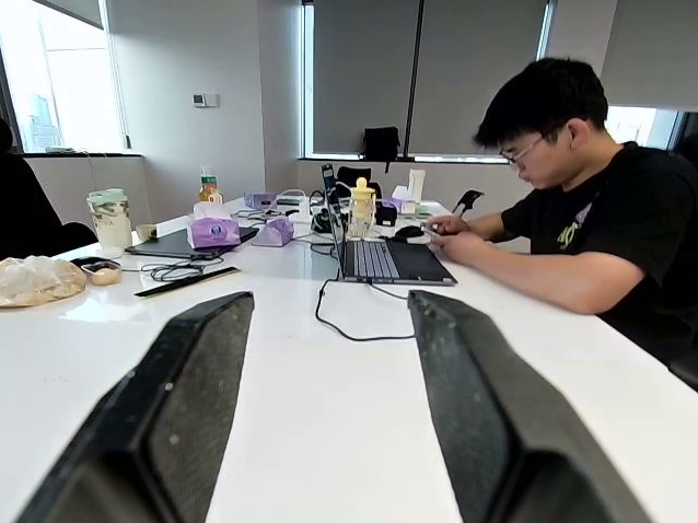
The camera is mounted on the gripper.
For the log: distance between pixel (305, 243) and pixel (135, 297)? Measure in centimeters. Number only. 49.2
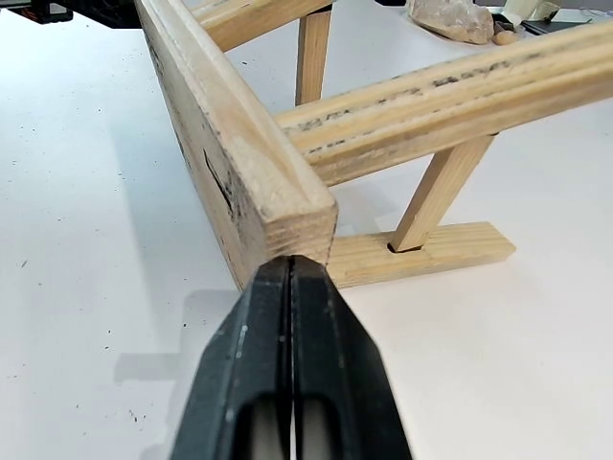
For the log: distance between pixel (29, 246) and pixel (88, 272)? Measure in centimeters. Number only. 5.7
